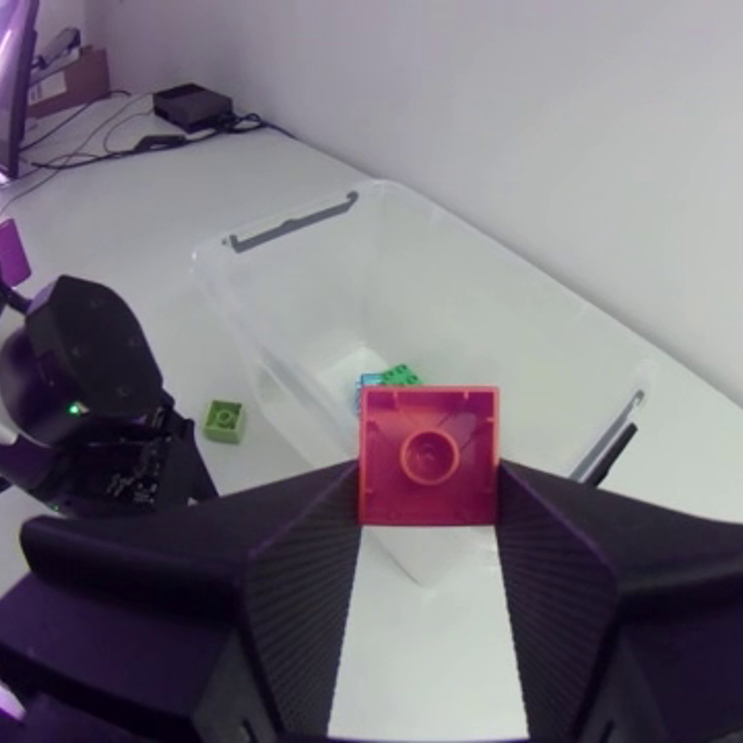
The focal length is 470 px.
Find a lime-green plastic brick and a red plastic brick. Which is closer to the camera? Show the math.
Lime-green plastic brick: at (228, 415), depth ≈ 38.5 cm
Red plastic brick: at (428, 432), depth ≈ 9.8 cm
Compare the depths: 9.8 < 38.5
Answer: red plastic brick
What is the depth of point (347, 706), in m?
0.25
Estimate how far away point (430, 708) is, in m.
0.26
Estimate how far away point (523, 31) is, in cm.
47.8
